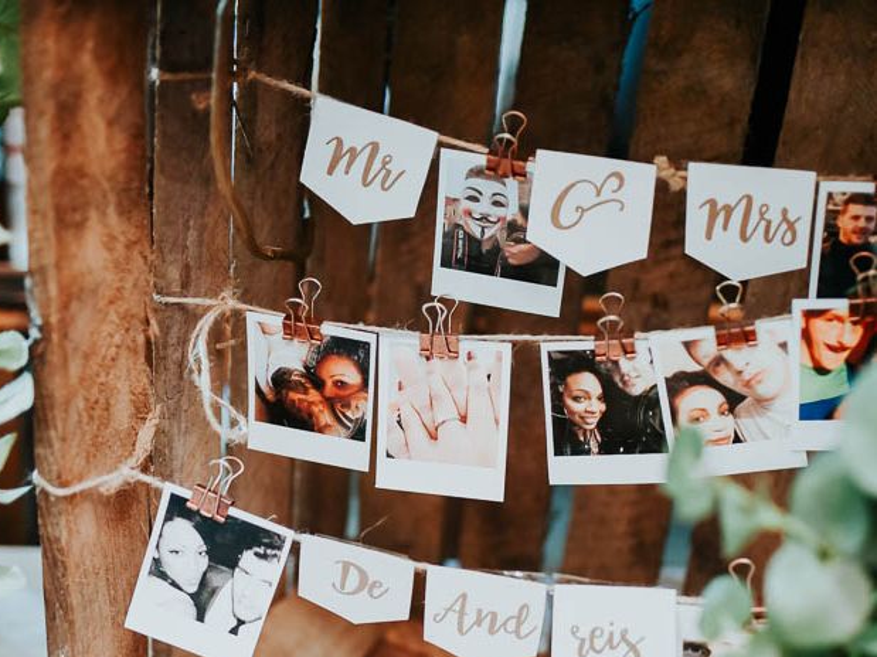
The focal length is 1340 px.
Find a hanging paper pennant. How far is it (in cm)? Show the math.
Position in the image: (366, 162)
Edges: (309, 132), (420, 190)
Size in pixels = √((420 − 309)² + (190 − 132)²) = 125 px
Actual size ≈ 8.7 cm
Distance = focal length × actual size / size in pixels = 1340 × 8.7 / 125 = 93.3 cm
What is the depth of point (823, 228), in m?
0.95
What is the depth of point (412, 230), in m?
1.25
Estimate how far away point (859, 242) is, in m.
0.95
